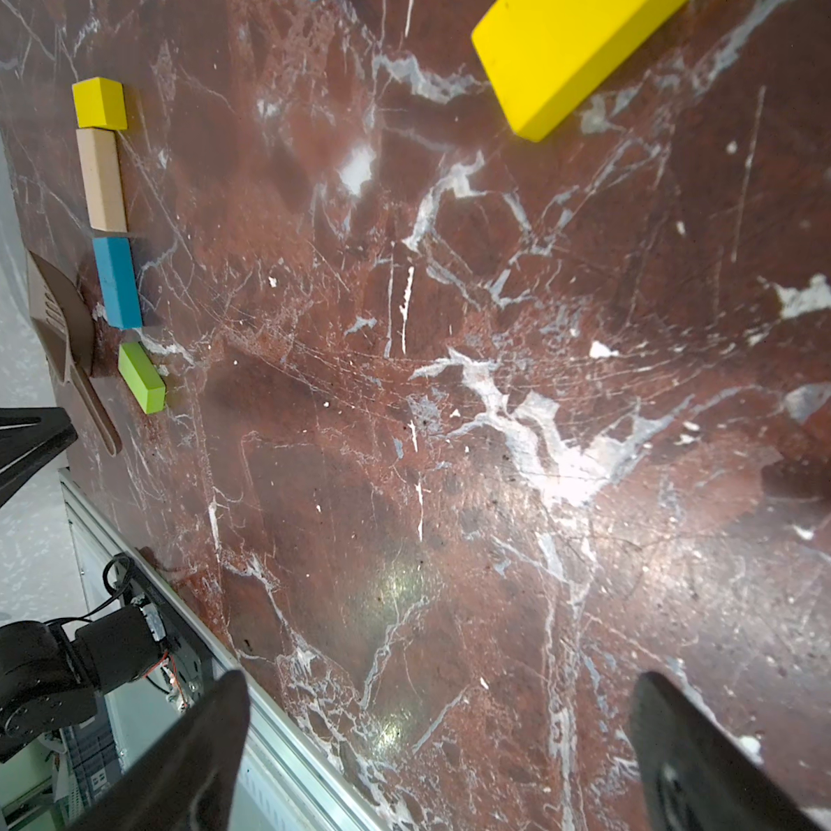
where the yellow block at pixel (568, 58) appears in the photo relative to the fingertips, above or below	above
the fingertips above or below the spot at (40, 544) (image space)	below
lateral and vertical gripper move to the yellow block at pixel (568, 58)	right: 0.031 m; up: 0.111 m
